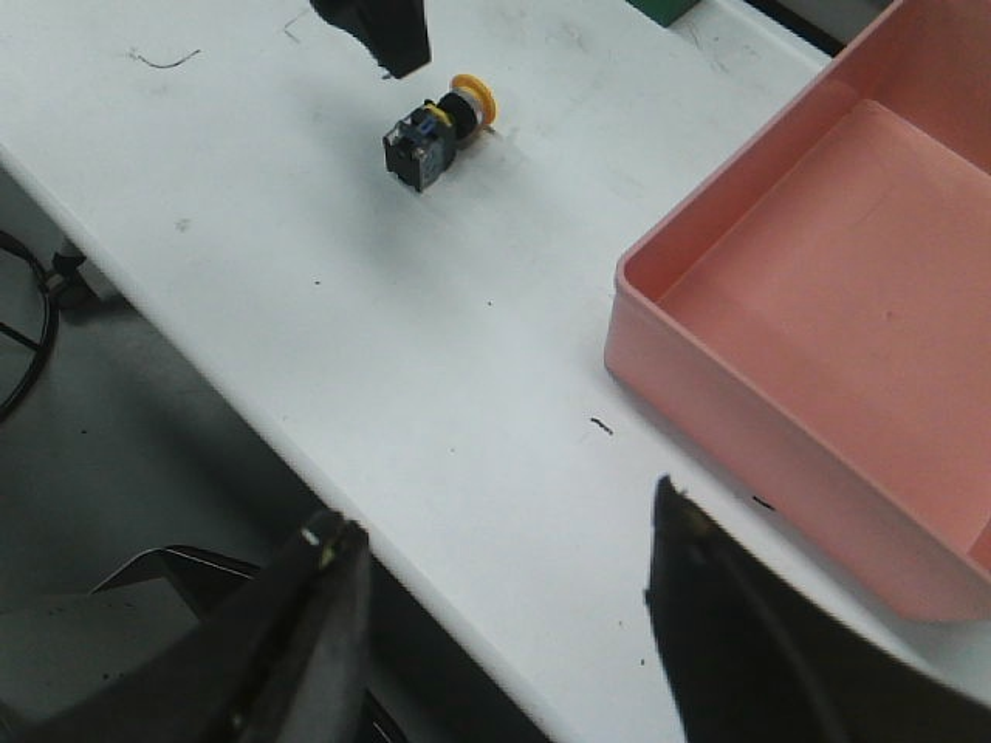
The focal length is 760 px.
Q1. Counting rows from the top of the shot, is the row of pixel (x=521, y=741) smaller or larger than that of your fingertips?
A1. larger

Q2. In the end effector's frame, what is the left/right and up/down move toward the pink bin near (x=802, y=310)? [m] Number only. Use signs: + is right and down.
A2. 0.187, 0.070

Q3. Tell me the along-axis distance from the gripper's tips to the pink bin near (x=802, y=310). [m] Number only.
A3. 0.355

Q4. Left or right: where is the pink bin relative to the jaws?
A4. right

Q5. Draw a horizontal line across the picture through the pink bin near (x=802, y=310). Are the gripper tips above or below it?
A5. below

